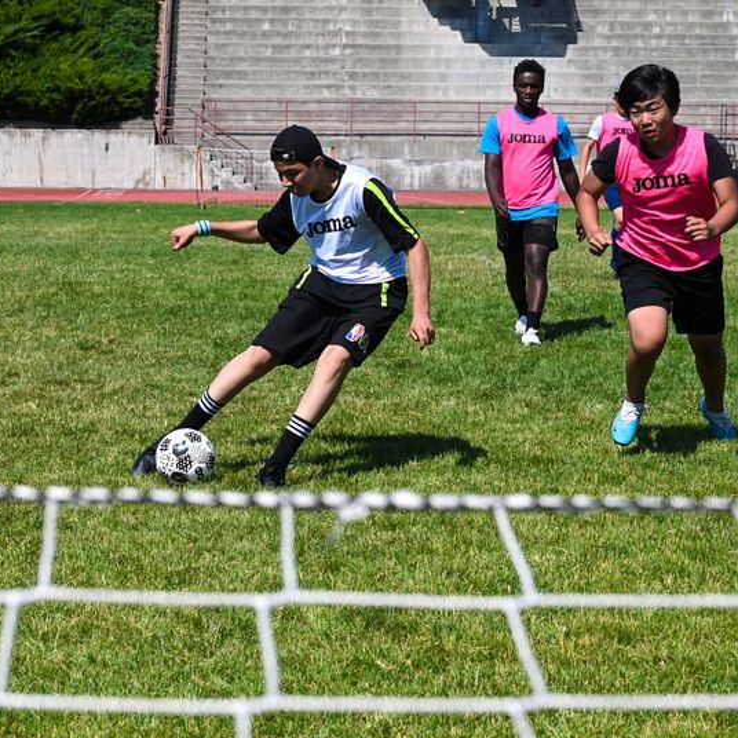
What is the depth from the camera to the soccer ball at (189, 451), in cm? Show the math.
Edges: (153, 457), (217, 457)
Actual span across the view ≈ 27.8 cm
Span in the image = 217 − 153 = 64 px
Focal length ≈ 1610 px
Depth = focal length × actual span / span in the image = 1610 × 27.8 / 64 = 699.3 cm
